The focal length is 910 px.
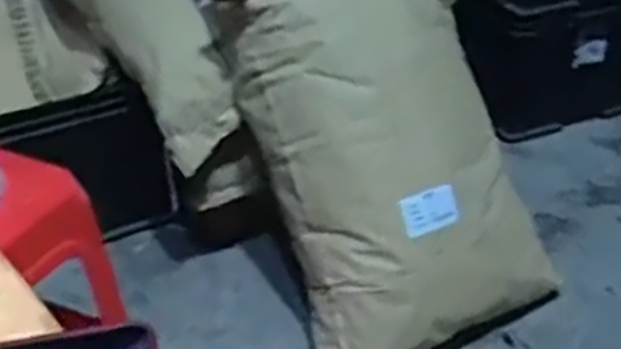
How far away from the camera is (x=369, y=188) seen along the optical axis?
4.581ft

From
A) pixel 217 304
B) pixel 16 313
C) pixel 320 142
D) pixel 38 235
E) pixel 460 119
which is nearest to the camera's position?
pixel 16 313

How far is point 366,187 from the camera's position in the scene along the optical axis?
139.4 centimetres

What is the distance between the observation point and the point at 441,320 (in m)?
1.491

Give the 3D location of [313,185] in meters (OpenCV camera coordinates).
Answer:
(0.006, 0.017, 1.399)

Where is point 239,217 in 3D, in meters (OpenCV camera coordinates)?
(-0.129, 0.079, 1.703)

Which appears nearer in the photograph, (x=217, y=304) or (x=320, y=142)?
(x=320, y=142)

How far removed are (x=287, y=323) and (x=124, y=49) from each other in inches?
22.02

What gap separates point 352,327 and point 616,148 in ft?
3.287

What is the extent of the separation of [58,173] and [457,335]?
710mm

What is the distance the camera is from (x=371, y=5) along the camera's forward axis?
145.7 centimetres

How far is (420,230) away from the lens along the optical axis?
139.5cm

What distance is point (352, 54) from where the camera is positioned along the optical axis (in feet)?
4.811

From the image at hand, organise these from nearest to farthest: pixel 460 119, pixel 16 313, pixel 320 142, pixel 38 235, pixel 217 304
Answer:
pixel 16 313 < pixel 38 235 < pixel 320 142 < pixel 460 119 < pixel 217 304

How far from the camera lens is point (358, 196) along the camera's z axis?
1.387 m

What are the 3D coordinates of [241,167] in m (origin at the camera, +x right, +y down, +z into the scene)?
(-0.125, -0.013, 1.670)

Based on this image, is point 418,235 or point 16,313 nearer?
point 16,313

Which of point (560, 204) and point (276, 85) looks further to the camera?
point (560, 204)

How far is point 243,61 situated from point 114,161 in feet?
1.736

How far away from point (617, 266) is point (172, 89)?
0.899m

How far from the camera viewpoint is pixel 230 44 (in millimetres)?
1509

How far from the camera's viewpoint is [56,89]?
187.3 cm

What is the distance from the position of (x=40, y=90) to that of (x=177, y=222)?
0.409 metres
